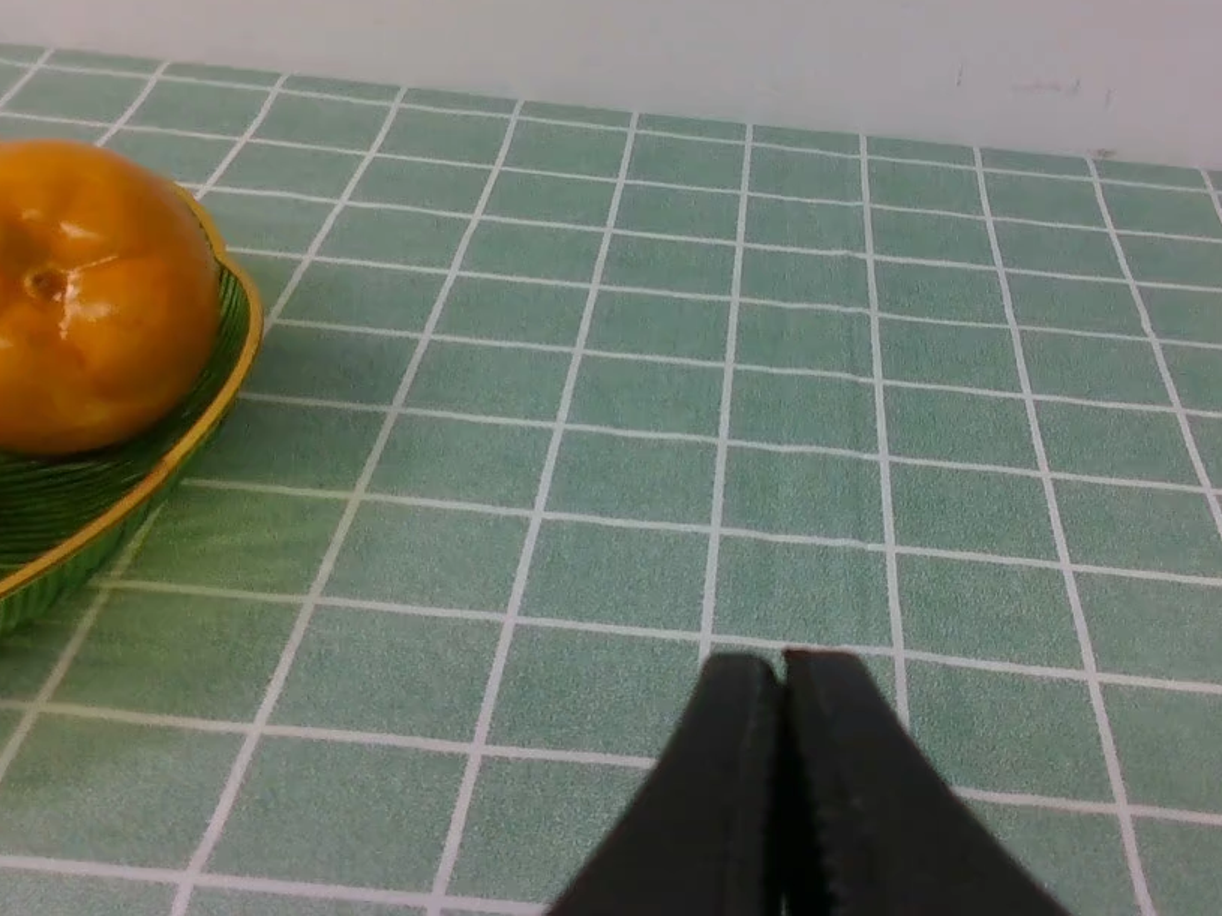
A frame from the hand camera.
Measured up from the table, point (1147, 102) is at 3 cm.
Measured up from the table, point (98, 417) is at 3 cm.
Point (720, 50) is 3 cm above the table.
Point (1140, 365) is 0 cm above the table.
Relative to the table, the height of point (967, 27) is 5 cm.
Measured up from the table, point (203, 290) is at 5 cm.
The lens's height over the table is 25 cm.
